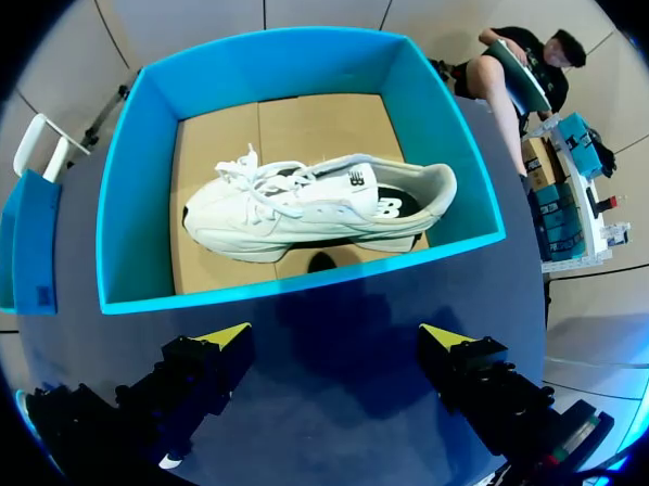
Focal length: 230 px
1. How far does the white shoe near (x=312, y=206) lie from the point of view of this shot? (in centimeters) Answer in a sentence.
In this image, the depth of the white shoe near (x=312, y=206) is roughly 18.2cm.
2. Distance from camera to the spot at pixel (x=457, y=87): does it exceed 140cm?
no
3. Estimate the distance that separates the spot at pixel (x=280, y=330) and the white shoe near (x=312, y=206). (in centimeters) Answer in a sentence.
As the crow flies, the spot at pixel (x=280, y=330) to the white shoe near (x=312, y=206) is 16.7cm.
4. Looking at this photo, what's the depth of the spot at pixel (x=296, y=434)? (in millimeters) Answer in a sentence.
The distance between the lens and the spot at pixel (x=296, y=434) is 239mm.
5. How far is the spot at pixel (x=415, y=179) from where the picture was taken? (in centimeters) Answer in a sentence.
The distance between the lens and the spot at pixel (x=415, y=179) is 22.5cm.
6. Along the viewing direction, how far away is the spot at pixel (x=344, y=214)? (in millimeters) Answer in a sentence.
The depth of the spot at pixel (x=344, y=214) is 180mm.
